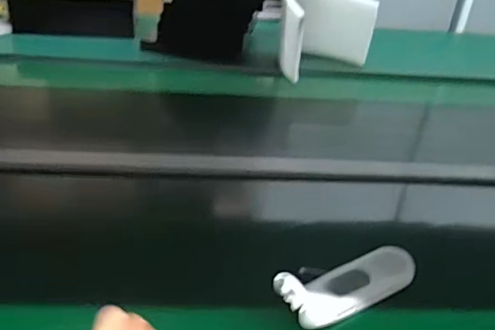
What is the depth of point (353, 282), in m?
0.519
